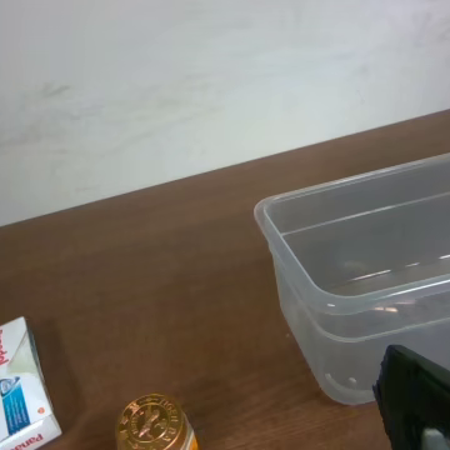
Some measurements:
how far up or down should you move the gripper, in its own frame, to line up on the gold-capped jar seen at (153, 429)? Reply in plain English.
About 122 mm down.
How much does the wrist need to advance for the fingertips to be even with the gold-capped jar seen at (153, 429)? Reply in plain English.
I'd say 77 mm.
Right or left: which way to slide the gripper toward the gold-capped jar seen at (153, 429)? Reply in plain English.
Left for the gold-capped jar seen at (153, 429).
